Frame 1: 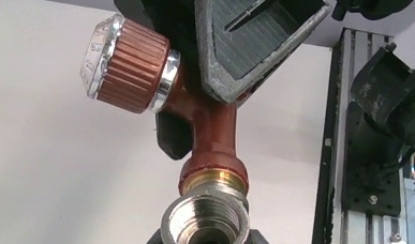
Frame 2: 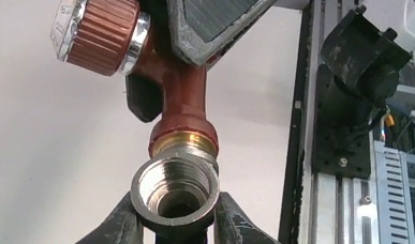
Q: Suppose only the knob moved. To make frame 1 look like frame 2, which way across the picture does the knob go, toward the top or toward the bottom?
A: toward the top
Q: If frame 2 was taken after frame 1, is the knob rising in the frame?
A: yes
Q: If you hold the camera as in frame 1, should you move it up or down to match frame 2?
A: down
